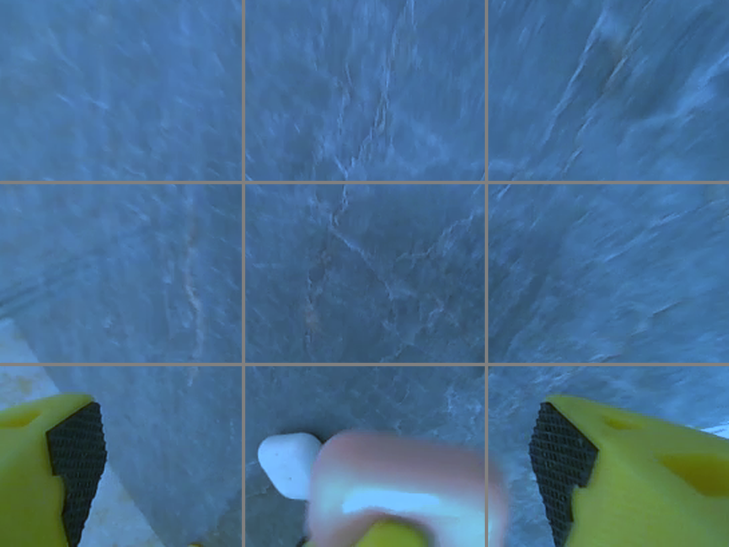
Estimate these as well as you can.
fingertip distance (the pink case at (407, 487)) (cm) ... 7.3
